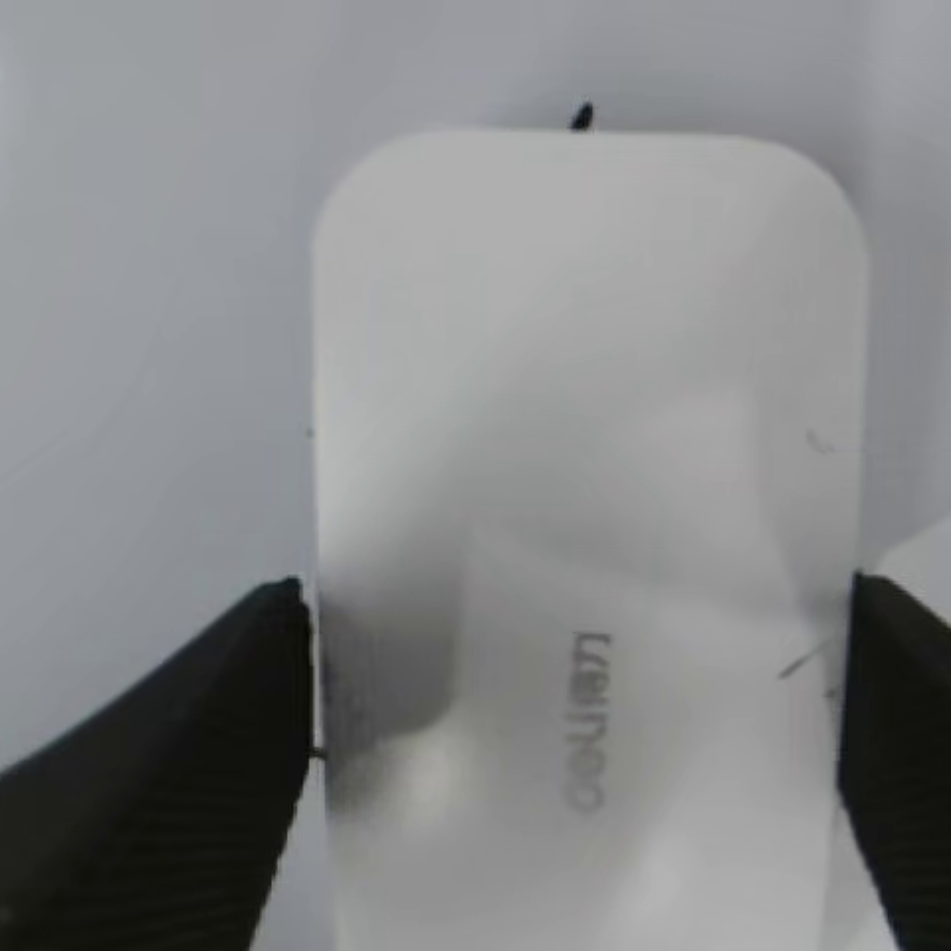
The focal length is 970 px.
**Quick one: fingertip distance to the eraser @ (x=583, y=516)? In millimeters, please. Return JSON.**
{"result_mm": 22}

